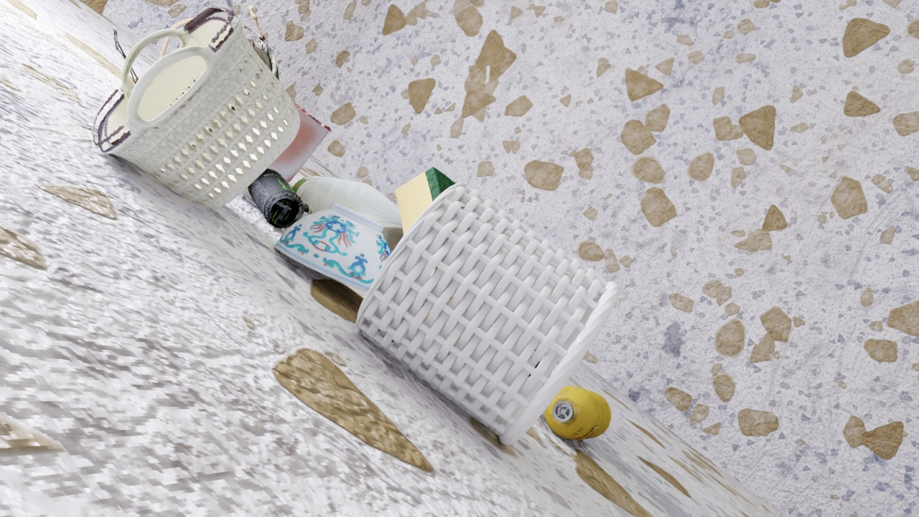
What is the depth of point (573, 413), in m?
0.870
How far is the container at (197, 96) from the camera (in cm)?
69.4
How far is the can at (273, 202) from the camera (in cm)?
90.6
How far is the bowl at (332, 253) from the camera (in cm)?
77.3
